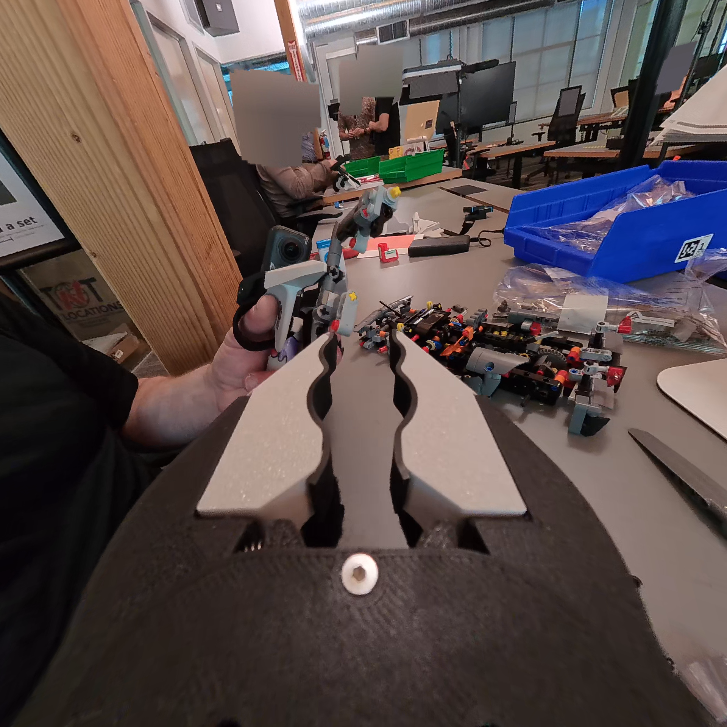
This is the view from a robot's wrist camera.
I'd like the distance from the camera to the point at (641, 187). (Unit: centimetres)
I'd estimate 52.9 cm.
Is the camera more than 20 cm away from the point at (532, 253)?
yes
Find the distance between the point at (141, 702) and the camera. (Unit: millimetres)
It's roughly 37 mm from the lens.
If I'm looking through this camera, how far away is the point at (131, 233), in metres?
Close to 0.494 m.
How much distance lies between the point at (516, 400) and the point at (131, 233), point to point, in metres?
Approximately 0.611 m.
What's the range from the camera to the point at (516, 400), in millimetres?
Maybe 287 mm.
